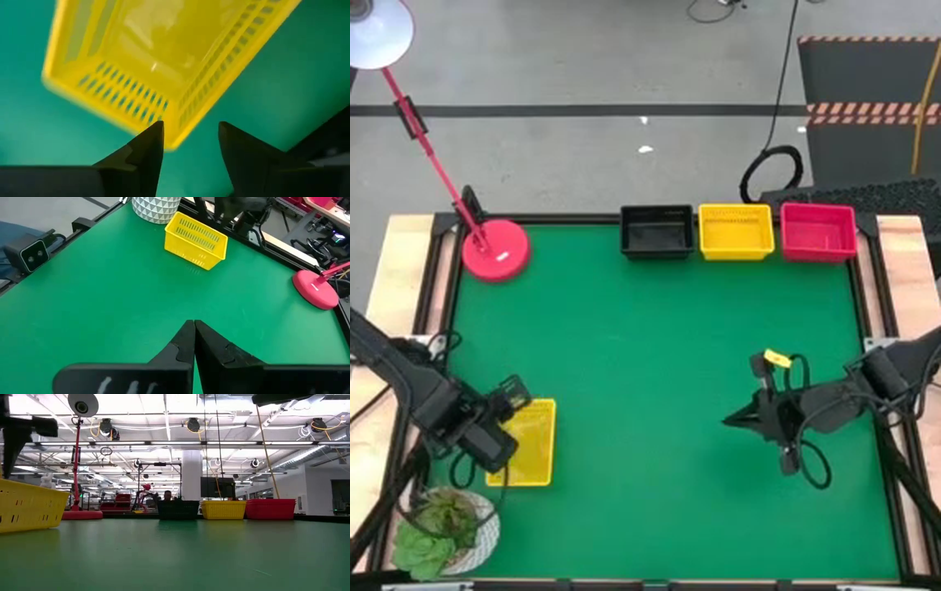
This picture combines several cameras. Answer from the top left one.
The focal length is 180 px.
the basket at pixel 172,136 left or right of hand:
left
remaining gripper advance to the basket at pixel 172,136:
0.043 metres
